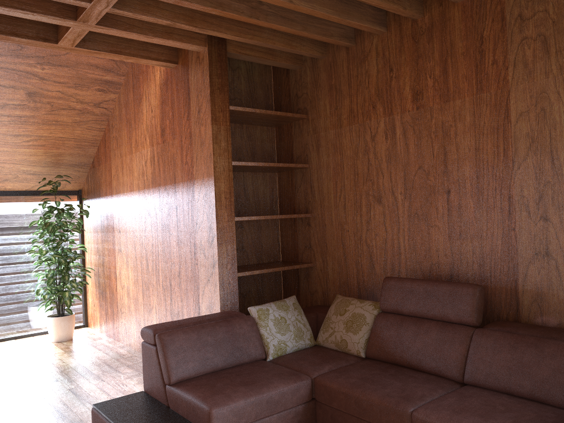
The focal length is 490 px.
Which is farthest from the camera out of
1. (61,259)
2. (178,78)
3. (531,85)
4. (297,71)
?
(61,259)

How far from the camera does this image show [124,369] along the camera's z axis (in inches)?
152

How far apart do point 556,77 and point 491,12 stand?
0.52m

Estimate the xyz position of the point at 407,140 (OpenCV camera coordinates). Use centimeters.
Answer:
(73, -46, 302)

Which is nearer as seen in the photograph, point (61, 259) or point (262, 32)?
point (262, 32)

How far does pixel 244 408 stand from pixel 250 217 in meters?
1.40

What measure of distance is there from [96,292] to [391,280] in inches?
143

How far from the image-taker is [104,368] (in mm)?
3924

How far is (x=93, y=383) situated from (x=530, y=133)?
10.8 ft

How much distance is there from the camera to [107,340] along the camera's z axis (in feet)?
16.0

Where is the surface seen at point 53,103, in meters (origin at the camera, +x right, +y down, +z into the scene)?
(-2.10, -0.98, 4.34)

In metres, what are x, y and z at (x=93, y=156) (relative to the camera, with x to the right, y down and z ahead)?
(-2.06, -0.61, 5.14)

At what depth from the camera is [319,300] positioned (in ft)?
12.2

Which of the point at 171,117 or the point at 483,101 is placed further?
the point at 171,117

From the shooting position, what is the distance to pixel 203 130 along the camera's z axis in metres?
3.30

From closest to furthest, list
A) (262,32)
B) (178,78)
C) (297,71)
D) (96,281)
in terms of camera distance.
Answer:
(262,32), (178,78), (297,71), (96,281)

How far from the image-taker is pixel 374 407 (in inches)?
88.1

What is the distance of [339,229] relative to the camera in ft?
11.5

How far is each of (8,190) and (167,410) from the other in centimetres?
370

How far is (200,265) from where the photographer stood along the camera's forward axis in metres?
3.40

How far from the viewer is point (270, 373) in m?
2.61

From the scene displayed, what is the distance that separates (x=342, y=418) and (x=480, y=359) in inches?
28.4

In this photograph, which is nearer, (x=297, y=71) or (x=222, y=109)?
(x=222, y=109)
